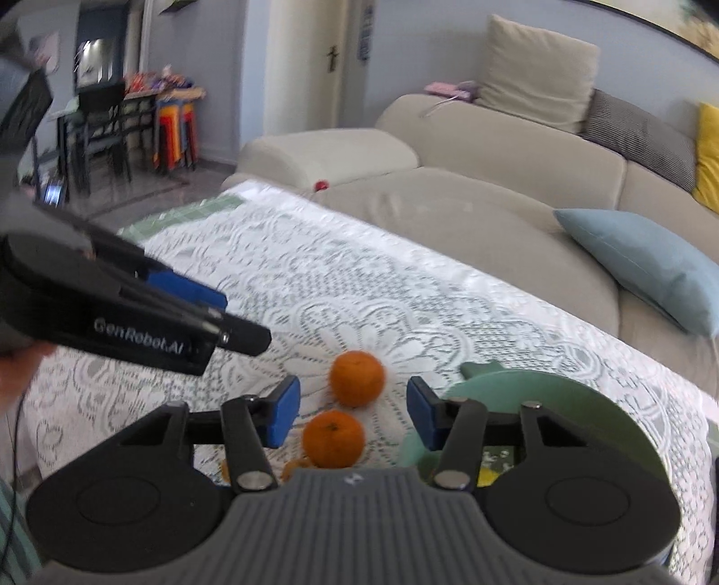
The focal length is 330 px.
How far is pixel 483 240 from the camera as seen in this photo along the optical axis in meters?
0.592

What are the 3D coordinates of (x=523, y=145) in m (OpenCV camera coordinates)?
(0.591, -0.548, 0.975)

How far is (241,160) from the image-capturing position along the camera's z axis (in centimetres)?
89.6

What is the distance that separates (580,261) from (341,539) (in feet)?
2.335

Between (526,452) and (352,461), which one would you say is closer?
(526,452)

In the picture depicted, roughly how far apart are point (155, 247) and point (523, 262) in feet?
2.054

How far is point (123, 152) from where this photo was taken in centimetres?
231.7

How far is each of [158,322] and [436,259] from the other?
1.514 ft

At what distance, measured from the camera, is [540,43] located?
809 millimetres

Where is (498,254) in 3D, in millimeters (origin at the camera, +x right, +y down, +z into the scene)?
(256, -85, 556)

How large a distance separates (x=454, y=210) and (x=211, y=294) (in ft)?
2.022

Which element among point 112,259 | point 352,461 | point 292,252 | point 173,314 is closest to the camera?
point 173,314

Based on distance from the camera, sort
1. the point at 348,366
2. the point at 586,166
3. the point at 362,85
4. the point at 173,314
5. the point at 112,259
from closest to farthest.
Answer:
the point at 173,314
the point at 112,259
the point at 348,366
the point at 586,166
the point at 362,85

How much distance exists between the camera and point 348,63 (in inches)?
95.26

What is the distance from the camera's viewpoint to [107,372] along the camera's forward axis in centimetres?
26.4

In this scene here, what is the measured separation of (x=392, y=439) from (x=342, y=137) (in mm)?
998

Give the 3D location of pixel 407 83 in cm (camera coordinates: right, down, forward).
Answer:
(24.7, -101.7, 130.8)

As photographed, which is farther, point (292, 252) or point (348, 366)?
point (292, 252)

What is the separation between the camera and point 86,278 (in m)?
0.081

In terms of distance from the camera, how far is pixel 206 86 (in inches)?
80.94

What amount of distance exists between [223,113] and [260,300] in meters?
2.357

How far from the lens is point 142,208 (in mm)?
1821

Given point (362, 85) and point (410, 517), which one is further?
point (362, 85)
